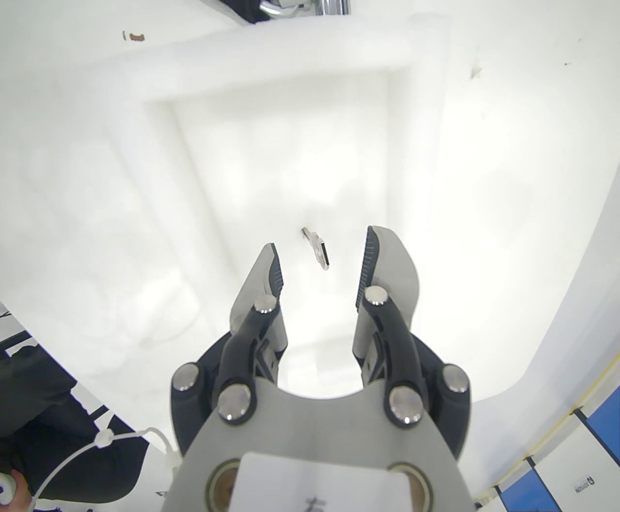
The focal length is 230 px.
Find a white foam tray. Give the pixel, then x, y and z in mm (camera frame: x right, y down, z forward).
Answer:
[291, 53], at (-14, -108, 128)

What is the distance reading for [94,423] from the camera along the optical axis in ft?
2.199

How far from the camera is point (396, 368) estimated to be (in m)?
0.065

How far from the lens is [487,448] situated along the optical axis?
2.476 metres

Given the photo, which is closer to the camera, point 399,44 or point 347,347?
point 399,44

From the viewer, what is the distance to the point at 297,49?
128mm

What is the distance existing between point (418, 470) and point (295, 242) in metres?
0.151

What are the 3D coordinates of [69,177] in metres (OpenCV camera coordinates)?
(-0.158, -0.042, 0.136)

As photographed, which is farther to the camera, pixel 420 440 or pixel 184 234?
pixel 184 234

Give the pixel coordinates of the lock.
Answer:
(321, 252)

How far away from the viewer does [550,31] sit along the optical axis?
13.6cm

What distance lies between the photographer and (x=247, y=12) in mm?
114

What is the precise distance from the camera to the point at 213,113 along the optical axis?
13.5 cm

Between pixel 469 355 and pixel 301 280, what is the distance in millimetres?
272

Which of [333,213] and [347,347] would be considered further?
[347,347]

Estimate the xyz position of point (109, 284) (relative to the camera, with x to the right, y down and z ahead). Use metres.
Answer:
(-0.166, 0.033, 0.176)

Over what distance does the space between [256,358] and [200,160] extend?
0.127 meters

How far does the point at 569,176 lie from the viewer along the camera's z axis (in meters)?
0.192

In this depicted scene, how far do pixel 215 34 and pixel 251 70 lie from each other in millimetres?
25
